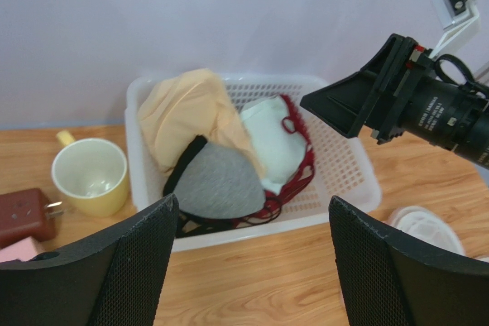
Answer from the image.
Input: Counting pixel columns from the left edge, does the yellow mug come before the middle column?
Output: Yes.
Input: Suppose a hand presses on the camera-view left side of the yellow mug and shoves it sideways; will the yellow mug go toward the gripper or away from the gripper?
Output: Toward the gripper.
